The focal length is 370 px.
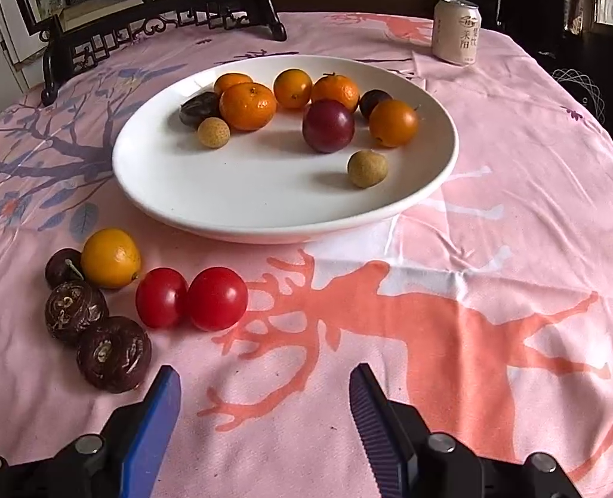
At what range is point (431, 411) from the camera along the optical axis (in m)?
0.15

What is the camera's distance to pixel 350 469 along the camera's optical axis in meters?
0.14

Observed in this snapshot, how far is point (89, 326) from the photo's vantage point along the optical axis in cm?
16.4

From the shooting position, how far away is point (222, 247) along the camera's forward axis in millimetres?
216

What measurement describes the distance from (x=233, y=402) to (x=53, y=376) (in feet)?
0.35

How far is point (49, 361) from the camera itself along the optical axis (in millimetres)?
165

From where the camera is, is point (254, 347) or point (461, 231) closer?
point (254, 347)

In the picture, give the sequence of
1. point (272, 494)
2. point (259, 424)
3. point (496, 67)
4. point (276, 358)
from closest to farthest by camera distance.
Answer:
point (272, 494), point (259, 424), point (276, 358), point (496, 67)

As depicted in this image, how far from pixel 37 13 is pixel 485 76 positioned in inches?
65.17

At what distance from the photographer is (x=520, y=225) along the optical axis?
0.727 feet

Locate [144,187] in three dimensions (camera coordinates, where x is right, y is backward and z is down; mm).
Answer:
(-106, -225, -43)

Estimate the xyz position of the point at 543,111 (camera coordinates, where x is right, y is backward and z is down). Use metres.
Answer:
(0.267, -0.328, -0.157)

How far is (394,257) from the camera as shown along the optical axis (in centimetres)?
20.9

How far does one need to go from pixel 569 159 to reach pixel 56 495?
1.306 ft

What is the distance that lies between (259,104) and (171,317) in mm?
180

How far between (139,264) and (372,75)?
265 millimetres

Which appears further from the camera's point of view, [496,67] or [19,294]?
[496,67]

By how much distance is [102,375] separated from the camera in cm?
14.6

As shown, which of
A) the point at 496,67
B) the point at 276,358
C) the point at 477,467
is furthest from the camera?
the point at 496,67

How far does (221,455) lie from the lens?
13.9cm

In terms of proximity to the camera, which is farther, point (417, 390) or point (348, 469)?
point (417, 390)

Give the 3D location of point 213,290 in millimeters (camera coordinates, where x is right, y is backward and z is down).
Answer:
(-43, -166, 19)
